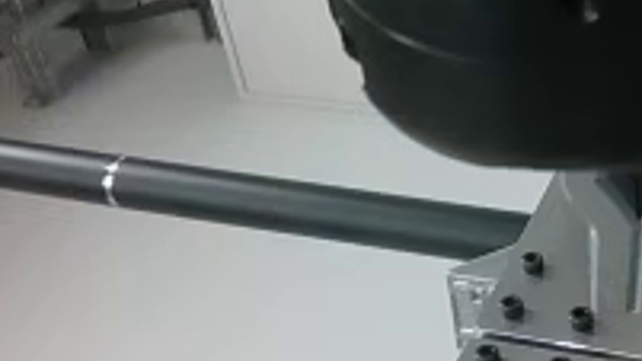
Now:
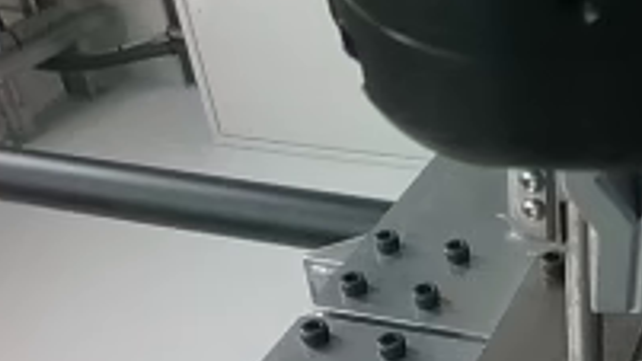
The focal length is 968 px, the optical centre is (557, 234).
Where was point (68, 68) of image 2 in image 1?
[89, 25]
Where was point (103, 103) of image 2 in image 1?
[125, 60]
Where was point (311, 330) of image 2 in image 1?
[484, 356]
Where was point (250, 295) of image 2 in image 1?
[291, 254]
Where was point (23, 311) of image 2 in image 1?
[70, 273]
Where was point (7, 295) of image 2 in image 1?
[52, 257]
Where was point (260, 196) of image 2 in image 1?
[386, 207]
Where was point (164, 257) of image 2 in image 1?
hidden
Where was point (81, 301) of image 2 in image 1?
[125, 262]
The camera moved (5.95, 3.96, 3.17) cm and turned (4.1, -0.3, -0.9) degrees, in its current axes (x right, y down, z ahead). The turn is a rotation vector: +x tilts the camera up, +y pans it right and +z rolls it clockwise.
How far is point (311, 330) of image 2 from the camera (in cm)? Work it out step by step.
Same point in image 1: (484, 356)
Lens distortion: small
Without the rotation = (484, 356) rotated by (-4.1, 0.3, 0.9) degrees = (486, 426)
Shift in x = 486 - 311 = 175 px
Pixels from centre = 486 - 557 = -71 px
Depth = (focal length * move right - pixels from centre * move ahead) / shift = (968 * 5.95 - (-71) * 3.17) / 175 = (5759.6 - (-225.07)) / 175 = 5984.67 / 175 = 34.2 cm
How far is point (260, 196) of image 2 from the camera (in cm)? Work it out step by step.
Same point in image 1: (386, 207)
Lens distortion: small
Without the rotation = (386, 207) rotated by (-4.1, 0.3, 0.9) degrees = (391, 274)
Shift in x = 391 - 260 = 131 px
Pixels from centre = 391 - 557 = -166 px
Depth = (focal length * move right - pixels from centre * move ahead) / shift = (968 * 5.95 - (-166) * 3.17) / 131 = (5759.6 - (-526.22)) / 131 = 6285.82 / 131 = 48.0 cm
